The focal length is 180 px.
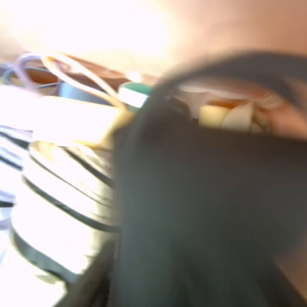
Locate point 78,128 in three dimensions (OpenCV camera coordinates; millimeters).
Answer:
(-39, -12, 95)

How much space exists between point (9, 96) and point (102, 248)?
0.092 meters

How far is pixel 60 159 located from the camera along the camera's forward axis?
3.59 inches

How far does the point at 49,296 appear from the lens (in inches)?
3.41

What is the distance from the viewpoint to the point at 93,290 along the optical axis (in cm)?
7.5

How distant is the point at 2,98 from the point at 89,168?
0.064m

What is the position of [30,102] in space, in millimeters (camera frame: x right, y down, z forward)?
(-68, -26, 104)

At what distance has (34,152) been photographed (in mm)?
92

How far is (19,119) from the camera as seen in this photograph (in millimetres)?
103

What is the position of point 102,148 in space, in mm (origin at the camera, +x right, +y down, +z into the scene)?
(-26, -2, 94)

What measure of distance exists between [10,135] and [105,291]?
0.091 metres

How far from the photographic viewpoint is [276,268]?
0.068m

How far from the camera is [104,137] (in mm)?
95

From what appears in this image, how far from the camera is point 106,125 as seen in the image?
97 millimetres

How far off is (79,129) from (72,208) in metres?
0.037

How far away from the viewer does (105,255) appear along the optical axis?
0.081 m

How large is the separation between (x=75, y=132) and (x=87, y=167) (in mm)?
19

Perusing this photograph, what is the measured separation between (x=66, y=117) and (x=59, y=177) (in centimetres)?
2.9
